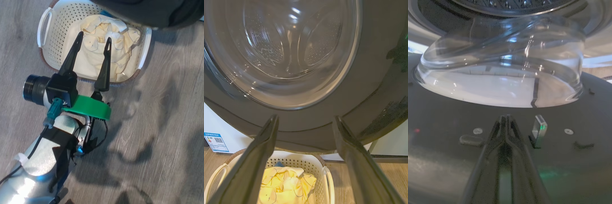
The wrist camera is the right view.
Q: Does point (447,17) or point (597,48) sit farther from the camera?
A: point (597,48)
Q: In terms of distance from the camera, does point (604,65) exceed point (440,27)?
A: yes
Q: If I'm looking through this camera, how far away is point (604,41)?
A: about 28.7 centimetres
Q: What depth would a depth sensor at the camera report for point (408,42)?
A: about 36.1 centimetres
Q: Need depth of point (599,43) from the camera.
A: about 30.8 centimetres
